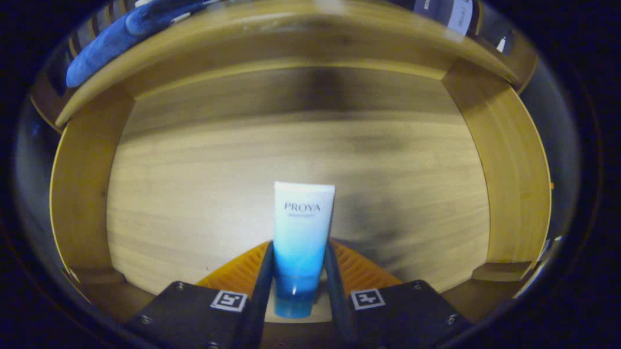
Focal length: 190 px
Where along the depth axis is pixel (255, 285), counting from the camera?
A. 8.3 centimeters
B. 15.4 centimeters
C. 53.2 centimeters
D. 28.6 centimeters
A. 8.3 centimeters

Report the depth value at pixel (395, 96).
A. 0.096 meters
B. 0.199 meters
B. 0.199 meters

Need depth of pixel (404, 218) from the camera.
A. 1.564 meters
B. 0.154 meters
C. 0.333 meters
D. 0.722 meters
B. 0.154 meters

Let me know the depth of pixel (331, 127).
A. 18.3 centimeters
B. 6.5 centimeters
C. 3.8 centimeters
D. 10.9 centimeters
A. 18.3 centimeters

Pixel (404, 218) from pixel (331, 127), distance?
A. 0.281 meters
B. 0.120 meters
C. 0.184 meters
B. 0.120 meters

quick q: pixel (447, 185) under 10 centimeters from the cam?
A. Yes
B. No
B. No

